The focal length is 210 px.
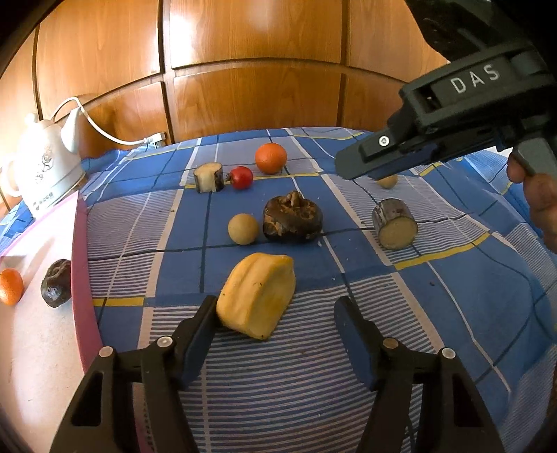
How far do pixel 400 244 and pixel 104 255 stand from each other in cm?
25.3

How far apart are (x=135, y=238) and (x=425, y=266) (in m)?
0.248

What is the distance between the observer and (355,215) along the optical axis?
191 millimetres

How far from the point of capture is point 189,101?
0.342 meters

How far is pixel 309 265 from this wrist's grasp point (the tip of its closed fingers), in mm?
34

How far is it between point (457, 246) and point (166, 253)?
26.7cm

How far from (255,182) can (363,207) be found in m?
0.121

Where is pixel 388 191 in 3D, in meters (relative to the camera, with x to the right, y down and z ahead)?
(0.135, -0.062, 0.228)

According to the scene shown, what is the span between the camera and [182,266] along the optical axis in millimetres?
143

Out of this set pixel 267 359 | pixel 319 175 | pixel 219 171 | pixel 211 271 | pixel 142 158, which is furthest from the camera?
pixel 142 158

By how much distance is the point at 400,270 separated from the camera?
0.140 meters

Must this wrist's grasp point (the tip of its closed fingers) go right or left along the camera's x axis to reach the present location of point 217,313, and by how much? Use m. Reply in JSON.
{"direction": "left", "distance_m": 0.030}

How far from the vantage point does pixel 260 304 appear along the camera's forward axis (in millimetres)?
101

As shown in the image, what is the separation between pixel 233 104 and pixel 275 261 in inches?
15.92

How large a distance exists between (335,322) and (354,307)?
2.1 cm

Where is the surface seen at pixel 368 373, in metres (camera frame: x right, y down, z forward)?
(0.033, 0.047, 0.061)

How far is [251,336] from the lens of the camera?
0.325 feet

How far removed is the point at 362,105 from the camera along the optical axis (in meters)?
0.413

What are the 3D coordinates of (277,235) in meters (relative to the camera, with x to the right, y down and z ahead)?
(0.000, -0.006, 0.154)

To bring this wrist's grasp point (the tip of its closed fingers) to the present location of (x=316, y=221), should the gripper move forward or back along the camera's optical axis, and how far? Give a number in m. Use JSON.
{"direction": "forward", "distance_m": 0.024}

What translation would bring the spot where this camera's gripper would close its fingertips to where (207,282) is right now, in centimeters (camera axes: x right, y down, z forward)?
(-4.5, -0.9, 0.3)

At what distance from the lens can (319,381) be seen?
8.7 cm

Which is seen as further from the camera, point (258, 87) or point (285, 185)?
point (258, 87)

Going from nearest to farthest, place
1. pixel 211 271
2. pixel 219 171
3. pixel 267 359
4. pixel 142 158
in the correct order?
pixel 267 359 → pixel 211 271 → pixel 219 171 → pixel 142 158

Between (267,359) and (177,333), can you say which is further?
(267,359)

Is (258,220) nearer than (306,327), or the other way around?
(306,327)

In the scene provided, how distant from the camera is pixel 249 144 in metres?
0.327
